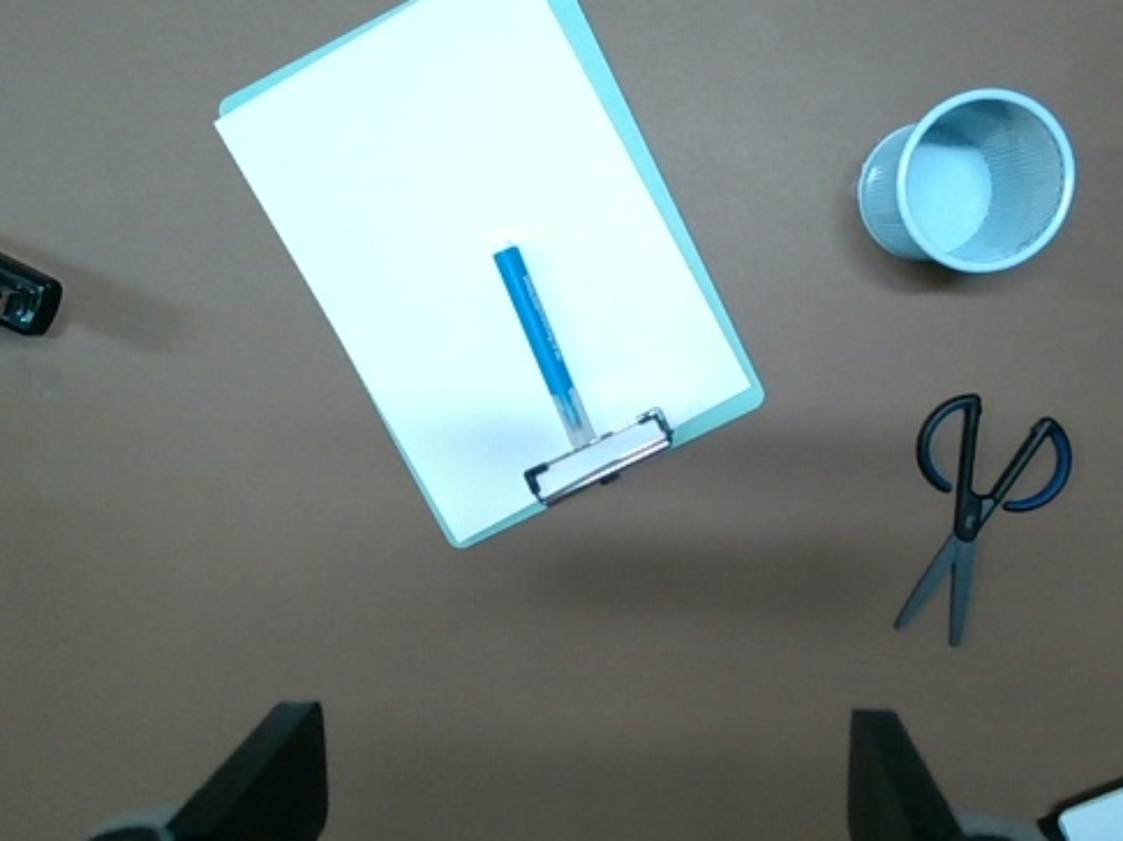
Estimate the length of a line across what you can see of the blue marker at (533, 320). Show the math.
True size ≈ 12.7 cm
Opposite edges: (505, 251), (584, 443)
Size in the image = √((584 - 505)² + (443 - 251)²) = 208 px
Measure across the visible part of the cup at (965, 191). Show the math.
True size ≈ 11.0 cm
Opposite edges: (881, 243), (1065, 132)
Size in the image = √((1065 - 881)² + (243 - 132)²) = 215 px
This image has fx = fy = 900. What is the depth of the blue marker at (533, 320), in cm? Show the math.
Depth = focal length · true size / size in the image = 900 · 12.7 / 208 = 55.0 cm
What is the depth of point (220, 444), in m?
0.562
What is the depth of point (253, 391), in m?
0.557
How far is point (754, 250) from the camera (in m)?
0.544
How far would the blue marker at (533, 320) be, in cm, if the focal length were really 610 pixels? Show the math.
Depth = focal length · true size / size in the image = 610 · 12.7 / 208 = 37.2 cm
